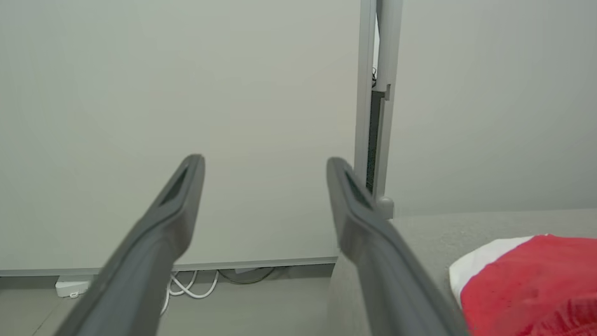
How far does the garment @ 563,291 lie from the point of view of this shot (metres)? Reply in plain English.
The garment @ 563,291 sits about 0.234 metres away.
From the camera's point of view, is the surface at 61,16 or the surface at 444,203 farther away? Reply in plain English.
The surface at 444,203 is the farther one.
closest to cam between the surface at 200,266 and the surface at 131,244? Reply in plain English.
The surface at 131,244, by the look of it.
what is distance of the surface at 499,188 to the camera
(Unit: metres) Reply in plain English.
Maybe 0.771 metres.
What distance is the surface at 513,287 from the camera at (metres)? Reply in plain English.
0.275 metres.
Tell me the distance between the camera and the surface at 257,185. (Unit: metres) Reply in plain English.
Looks like 0.706 metres.
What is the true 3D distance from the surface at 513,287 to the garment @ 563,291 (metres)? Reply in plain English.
Roughly 0.044 metres in a straight line.
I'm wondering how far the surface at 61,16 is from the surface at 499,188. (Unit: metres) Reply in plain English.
Roughly 1.006 metres in a straight line.
